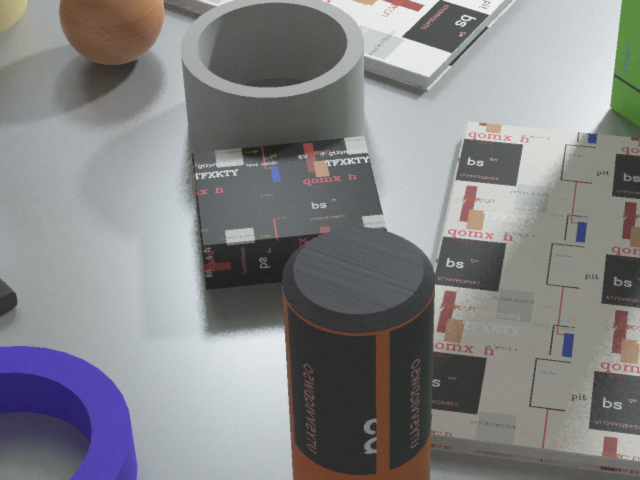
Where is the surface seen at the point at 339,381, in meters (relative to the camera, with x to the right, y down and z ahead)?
(0.007, 0.049, 0.560)

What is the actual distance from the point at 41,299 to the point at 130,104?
0.15 meters

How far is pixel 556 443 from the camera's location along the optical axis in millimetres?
664

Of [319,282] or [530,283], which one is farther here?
[530,283]

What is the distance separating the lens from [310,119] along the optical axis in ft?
2.62

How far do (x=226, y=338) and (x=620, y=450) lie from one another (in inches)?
7.17

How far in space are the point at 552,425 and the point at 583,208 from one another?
0.466 feet

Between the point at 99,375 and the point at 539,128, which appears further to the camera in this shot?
the point at 539,128

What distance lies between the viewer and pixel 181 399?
70.0cm

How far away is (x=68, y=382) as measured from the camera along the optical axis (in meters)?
0.68

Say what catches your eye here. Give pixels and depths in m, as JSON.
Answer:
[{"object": "box", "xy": [278, 204], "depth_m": 0.755}]

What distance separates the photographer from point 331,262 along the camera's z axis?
1.849ft

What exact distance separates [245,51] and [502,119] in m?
0.14

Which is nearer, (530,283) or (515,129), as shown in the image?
(530,283)

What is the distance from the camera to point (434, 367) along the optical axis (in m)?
0.70

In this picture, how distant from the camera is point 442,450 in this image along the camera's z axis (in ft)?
2.21

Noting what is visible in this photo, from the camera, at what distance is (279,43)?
864 millimetres

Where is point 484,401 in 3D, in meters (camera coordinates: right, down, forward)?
(0.069, 0.068, 0.682)
